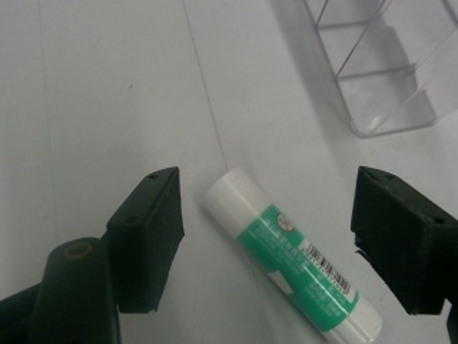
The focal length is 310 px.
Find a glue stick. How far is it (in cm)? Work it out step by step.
Location: (291, 257)
Edge pixels: (273, 281), (312, 245)
Apparent size = √((312 - 273)² + (281 - 245)²) = 53 px
Real size ≈ 2.4 cm
Depth = focal length × real size / apparent size = 310 × 2.4 / 53 = 14.0 cm
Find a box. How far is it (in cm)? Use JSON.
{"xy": [397, 65], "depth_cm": 14.5}
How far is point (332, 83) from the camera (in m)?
0.199
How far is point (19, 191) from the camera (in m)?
0.160
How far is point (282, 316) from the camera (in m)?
0.153
